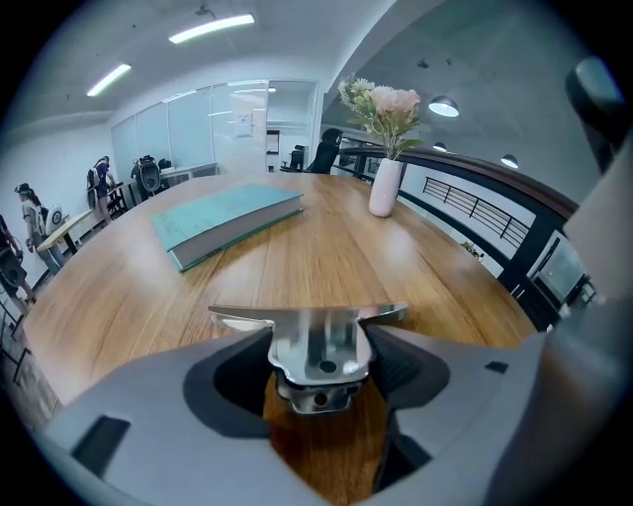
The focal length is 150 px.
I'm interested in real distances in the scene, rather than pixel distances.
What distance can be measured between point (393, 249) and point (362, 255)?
61 millimetres

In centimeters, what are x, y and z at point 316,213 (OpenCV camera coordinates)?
(0.2, -8.1, 30.1)

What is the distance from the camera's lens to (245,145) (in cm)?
237.8

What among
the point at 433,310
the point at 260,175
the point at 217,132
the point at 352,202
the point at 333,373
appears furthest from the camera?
the point at 217,132

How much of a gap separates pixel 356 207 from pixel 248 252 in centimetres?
28.6

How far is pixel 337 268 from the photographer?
17.3 centimetres

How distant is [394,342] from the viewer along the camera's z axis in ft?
0.241

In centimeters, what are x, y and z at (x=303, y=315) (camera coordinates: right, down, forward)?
(-1.0, 4.7, 10.7)

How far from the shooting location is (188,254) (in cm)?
14.4

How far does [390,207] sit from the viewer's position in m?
0.305

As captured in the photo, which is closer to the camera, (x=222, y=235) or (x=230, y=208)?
(x=222, y=235)

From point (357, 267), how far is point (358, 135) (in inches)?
211.98

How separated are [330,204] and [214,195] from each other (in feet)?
0.876

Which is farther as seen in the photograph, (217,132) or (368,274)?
(217,132)

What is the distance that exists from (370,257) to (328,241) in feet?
0.210

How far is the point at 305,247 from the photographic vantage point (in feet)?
0.664

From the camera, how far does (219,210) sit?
0.200 metres

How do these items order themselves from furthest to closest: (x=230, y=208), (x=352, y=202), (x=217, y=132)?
(x=217, y=132) → (x=352, y=202) → (x=230, y=208)

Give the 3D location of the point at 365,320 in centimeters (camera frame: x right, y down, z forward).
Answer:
(3.8, 5.2, 10.6)

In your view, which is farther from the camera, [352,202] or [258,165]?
[258,165]

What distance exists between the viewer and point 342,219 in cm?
28.9

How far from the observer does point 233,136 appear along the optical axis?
7.298 ft

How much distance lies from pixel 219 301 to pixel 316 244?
0.140 m
